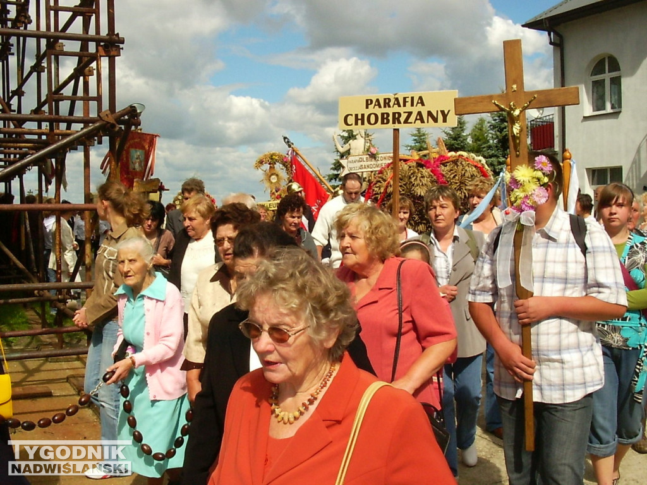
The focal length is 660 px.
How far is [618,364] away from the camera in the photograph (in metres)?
4.17

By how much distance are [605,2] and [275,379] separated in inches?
791

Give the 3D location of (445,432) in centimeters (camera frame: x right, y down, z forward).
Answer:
(55, 86, 296)

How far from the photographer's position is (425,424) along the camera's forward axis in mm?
1948

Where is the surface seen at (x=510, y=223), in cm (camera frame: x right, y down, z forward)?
(90, -9, 316)

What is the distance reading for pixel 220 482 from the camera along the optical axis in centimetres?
211

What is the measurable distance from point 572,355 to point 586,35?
19660 mm

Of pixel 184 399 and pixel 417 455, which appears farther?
pixel 184 399

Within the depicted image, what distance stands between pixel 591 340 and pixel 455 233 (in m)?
1.92

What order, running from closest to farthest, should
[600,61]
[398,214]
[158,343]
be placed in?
[158,343] < [398,214] < [600,61]

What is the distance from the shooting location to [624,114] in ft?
63.4

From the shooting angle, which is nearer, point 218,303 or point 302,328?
point 302,328

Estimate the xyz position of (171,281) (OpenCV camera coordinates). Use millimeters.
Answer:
(-1227, 314, 5305)

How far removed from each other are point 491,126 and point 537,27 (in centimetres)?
1201

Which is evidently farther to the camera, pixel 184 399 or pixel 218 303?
pixel 184 399

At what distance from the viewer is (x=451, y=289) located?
4.64m

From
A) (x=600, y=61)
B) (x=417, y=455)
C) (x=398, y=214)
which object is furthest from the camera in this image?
(x=600, y=61)

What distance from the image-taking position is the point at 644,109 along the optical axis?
18859 mm

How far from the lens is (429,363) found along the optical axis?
3076 millimetres

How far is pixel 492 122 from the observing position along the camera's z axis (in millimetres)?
33469

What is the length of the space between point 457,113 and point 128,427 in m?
2.80

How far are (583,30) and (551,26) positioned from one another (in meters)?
1.05

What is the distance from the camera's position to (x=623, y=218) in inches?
172
